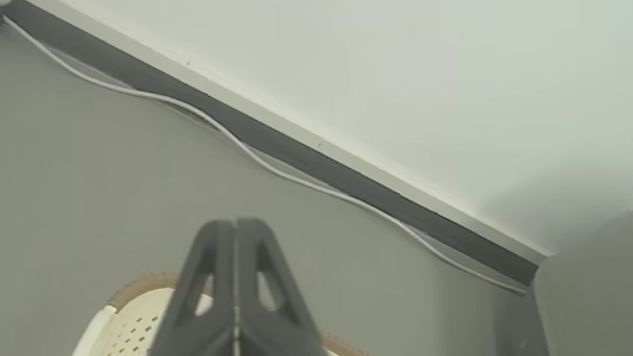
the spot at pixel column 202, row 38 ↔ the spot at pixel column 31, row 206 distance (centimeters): 30.4
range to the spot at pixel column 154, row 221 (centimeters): 66.3
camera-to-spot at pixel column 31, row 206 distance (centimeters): 58.8
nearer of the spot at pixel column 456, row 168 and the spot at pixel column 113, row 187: spot at pixel column 113, row 187
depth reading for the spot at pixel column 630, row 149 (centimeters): 80.0
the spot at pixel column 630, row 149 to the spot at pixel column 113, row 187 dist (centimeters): 65.7
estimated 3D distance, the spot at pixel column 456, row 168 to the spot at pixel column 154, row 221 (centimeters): 43.1
